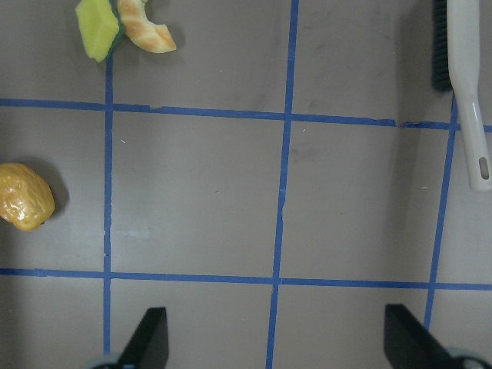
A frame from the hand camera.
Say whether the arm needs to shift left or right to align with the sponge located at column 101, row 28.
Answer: Left.
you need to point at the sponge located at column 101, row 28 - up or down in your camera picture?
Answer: Up.
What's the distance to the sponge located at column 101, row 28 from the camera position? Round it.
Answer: Approx. 44 cm.
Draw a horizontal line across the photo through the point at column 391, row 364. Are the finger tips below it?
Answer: No.
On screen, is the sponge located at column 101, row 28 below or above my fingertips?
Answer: Above.
